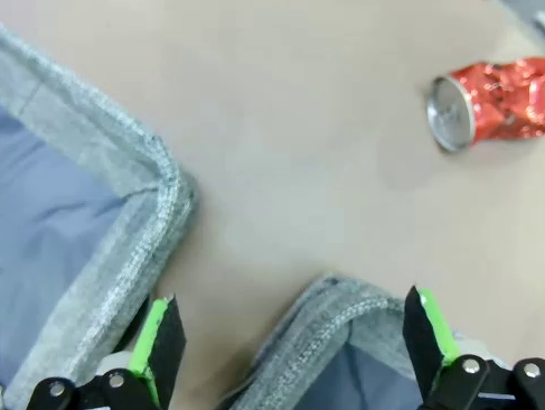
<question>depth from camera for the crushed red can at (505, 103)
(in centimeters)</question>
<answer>about 23.2cm</answer>
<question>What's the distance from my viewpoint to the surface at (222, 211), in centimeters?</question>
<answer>about 25.1cm</answer>
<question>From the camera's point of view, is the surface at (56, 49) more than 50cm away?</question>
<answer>no</answer>
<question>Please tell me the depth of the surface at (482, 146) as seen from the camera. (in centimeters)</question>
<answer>about 27.8cm</answer>
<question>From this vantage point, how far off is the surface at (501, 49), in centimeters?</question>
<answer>about 29.1cm</answer>
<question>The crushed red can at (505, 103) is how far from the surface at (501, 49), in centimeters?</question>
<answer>about 9.7cm</answer>
